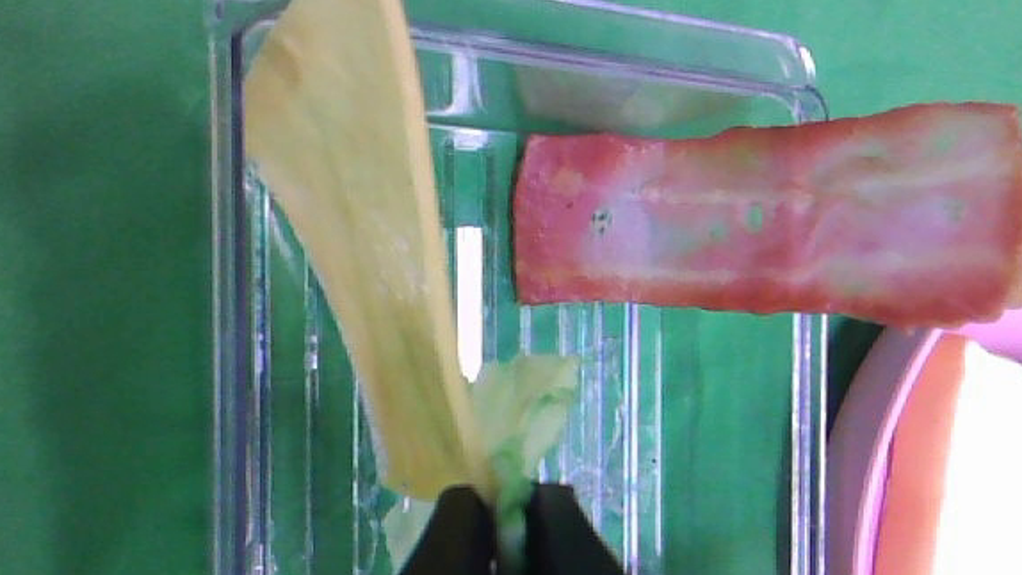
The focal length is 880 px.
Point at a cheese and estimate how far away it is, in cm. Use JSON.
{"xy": [974, 529], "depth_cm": 26.8}
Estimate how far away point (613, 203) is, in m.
0.225
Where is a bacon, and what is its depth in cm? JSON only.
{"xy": [887, 218], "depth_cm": 18.5}
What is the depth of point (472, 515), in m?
0.106
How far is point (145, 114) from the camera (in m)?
0.177
